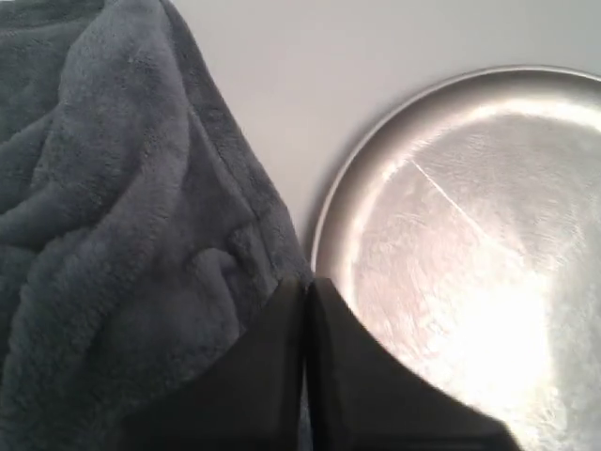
For alignment with the plate at pixel 457,235, would you move the gripper left or right? To center on the plate at pixel 457,235, the arm must translate right.
If we only count the gripper's forward direction, how far is the towel at pixel 148,239 from the fingertips, in cm? Round it. Depth-wise, along the approach, the towel at pixel 148,239 lies in front of the fingers by 8 cm.
Sideways move to line up with the towel at pixel 148,239, please. Use cm. Round it. The TCP must translate sideways to align with the towel at pixel 148,239, by 7 cm left.
how far is the plate at pixel 457,235 in front of gripper along the direction its pointing
Use cm. Round it. Measured along the approach axis, the fingertips are short of the plate at pixel 457,235 by 14 cm.
